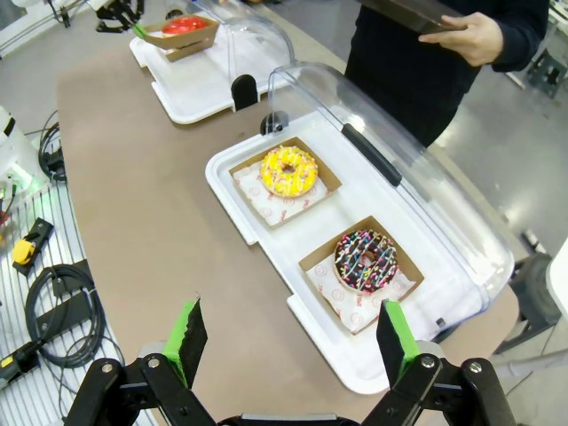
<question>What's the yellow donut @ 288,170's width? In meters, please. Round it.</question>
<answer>0.09 m.</answer>
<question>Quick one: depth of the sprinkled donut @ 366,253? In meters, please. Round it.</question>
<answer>0.45 m.</answer>
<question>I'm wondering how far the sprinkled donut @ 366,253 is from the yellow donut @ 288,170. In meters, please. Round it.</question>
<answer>0.19 m.</answer>
